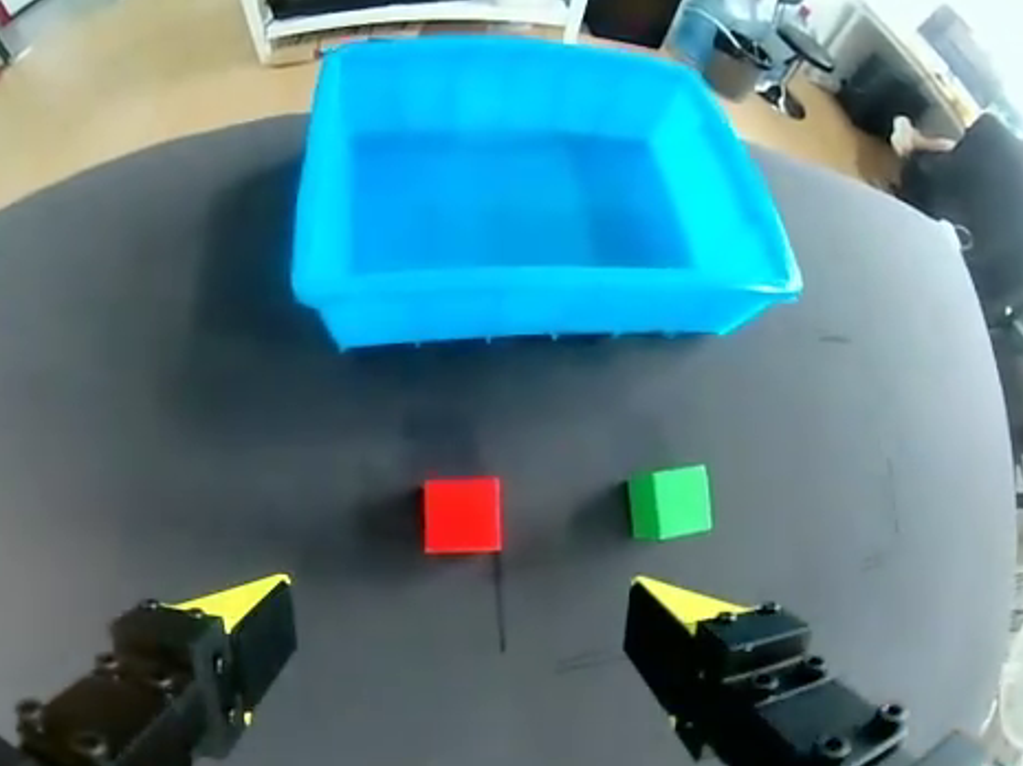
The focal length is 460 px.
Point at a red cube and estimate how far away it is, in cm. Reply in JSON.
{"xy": [460, 516], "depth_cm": 18.3}
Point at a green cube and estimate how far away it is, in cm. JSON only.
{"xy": [669, 505], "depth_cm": 18.5}
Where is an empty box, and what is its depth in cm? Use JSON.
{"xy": [537, 197], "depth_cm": 24.8}
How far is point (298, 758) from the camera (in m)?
0.176
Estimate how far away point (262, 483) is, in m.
0.209
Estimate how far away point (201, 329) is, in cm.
22.6
